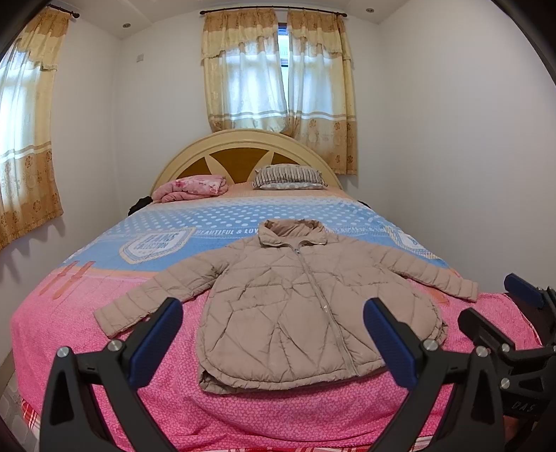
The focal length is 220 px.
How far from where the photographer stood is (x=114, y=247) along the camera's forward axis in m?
0.753

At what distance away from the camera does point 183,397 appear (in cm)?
24.2

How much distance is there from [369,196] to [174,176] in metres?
2.081

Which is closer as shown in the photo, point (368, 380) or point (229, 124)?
point (368, 380)

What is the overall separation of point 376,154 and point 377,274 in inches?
78.27

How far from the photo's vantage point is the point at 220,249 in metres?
0.671

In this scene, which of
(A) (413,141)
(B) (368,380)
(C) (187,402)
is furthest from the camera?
(A) (413,141)

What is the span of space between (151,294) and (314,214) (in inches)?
34.63

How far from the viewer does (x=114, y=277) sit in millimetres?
543

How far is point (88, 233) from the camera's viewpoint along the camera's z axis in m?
1.443

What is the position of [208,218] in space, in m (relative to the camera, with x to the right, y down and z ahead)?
(-0.364, -0.041, 1.090)

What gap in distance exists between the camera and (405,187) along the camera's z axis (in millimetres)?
1838

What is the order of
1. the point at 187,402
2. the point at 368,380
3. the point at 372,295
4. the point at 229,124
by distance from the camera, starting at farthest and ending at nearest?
the point at 229,124, the point at 372,295, the point at 368,380, the point at 187,402

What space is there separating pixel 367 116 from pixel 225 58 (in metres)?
1.582

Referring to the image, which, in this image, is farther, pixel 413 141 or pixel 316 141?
pixel 316 141

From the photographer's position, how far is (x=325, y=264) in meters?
0.563

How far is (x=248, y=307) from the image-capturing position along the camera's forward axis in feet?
1.359

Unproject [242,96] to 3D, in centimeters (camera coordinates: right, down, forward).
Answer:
(-34.3, -129.1, 183.1)

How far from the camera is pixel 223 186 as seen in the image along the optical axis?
1.765 meters

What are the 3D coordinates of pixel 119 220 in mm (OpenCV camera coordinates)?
(-1797, -94, 1967)

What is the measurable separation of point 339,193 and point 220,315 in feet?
5.088

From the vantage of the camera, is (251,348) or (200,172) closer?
(251,348)

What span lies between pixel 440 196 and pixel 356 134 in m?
1.030
